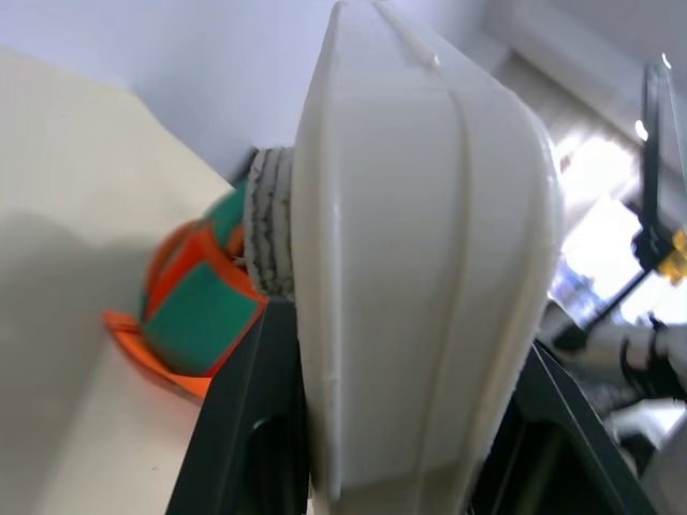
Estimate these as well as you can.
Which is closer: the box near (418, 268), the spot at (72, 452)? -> the box near (418, 268)
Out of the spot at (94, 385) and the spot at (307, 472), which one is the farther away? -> the spot at (94, 385)
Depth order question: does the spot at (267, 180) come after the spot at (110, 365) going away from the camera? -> no
